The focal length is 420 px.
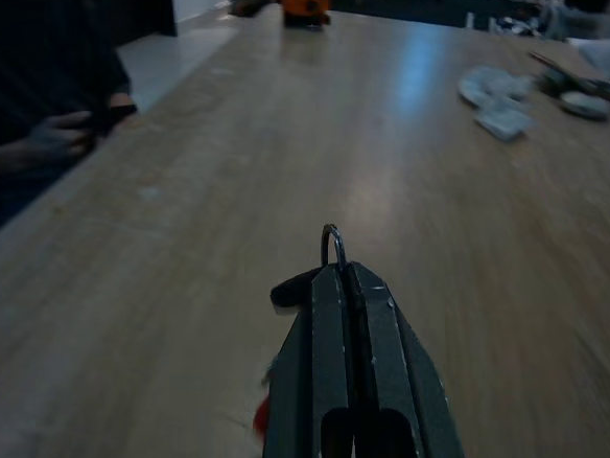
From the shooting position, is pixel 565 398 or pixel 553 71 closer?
pixel 565 398

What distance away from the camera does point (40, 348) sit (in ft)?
0.797

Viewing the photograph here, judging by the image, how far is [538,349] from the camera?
26.4 cm

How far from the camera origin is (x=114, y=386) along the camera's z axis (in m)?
0.228

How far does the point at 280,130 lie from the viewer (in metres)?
0.481

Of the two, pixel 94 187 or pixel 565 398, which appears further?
pixel 94 187

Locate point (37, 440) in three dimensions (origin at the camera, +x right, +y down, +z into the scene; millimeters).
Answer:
(-131, 103, 204)

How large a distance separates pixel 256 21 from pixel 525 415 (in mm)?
829

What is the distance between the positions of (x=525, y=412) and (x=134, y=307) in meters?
0.244

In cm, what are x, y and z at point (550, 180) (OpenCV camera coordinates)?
(25.6, -5.1, 42.5)

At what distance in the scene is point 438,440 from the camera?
6.2 centimetres

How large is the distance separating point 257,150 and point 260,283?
7.66 inches

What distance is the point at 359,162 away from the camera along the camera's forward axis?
433 mm

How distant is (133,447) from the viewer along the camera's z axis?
0.670 ft

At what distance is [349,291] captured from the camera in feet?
0.300

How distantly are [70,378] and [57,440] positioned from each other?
0.034 m

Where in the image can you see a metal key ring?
[333, 239]

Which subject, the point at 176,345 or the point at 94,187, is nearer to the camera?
the point at 176,345
